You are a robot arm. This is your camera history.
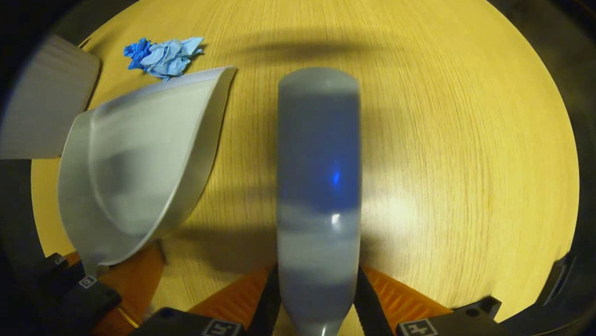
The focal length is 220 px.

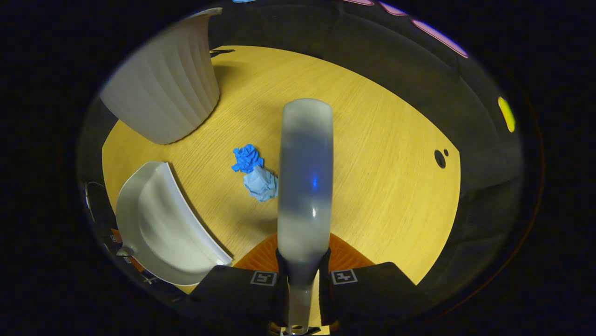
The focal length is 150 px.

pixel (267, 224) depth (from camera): 168 millimetres
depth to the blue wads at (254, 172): 170 millimetres
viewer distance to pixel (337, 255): 90 millimetres
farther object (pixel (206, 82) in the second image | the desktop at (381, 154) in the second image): the desktop at (381, 154) in the second image
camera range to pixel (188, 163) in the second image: 176 millimetres
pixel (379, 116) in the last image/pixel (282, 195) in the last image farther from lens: pixel (379, 116) in the last image
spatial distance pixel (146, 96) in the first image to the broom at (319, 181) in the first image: 166 millimetres
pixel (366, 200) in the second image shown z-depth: 191 millimetres
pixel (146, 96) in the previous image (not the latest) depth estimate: 143 millimetres
